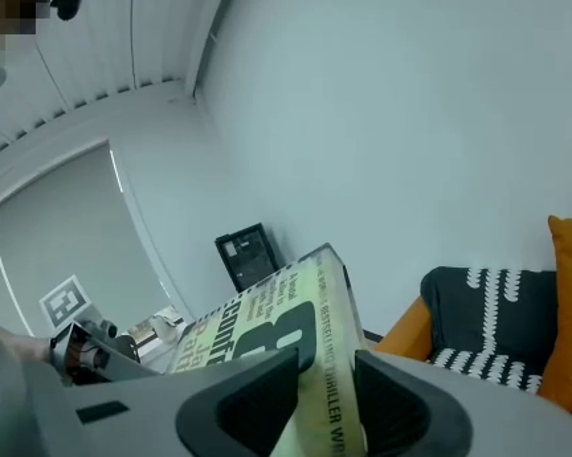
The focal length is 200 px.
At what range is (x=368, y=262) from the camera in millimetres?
944

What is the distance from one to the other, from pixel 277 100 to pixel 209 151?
4.457 ft

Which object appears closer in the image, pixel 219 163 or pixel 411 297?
pixel 411 297

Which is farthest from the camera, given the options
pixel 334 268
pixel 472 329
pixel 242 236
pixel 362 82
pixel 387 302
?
pixel 242 236

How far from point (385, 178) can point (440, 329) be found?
2.097ft

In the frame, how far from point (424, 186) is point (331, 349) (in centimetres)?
71.1

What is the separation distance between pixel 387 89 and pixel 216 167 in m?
1.966

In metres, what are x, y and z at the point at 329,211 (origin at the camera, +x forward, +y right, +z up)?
(1.061, 0.227, 0.095)

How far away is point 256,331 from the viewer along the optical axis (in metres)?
0.147

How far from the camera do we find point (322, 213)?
112.0 cm

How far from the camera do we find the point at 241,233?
1561 mm

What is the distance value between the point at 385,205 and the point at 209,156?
2.031 meters

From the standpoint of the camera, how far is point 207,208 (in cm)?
215.1

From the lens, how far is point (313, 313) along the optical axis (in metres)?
0.129

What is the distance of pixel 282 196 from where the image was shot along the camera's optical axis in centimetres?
139.7

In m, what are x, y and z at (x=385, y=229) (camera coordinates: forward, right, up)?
(0.800, 0.430, 0.002)

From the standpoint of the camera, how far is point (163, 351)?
184.3 cm

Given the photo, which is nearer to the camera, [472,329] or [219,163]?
[472,329]

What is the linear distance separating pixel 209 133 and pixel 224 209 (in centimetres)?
85.1

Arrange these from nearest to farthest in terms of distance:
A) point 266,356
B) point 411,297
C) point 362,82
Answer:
point 266,356 < point 362,82 < point 411,297

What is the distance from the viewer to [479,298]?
44.4 centimetres

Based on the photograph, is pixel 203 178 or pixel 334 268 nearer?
pixel 334 268

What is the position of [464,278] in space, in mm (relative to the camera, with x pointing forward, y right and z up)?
(507, 609, -160)
